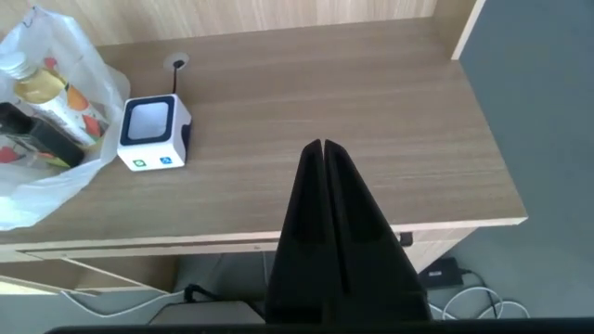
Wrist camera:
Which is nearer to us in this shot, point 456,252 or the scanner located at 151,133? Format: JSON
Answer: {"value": "scanner located at 151,133"}
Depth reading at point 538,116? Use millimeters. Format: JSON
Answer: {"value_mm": 1377}
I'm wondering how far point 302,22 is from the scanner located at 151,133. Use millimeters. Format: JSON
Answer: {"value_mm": 406}
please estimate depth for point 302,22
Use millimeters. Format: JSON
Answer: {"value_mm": 673}
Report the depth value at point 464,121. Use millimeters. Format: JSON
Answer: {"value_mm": 515}
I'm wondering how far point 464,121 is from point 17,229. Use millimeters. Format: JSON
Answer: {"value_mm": 748}
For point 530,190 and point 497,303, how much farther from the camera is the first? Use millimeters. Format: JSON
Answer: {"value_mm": 200}
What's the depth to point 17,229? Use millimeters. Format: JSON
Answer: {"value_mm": 479}
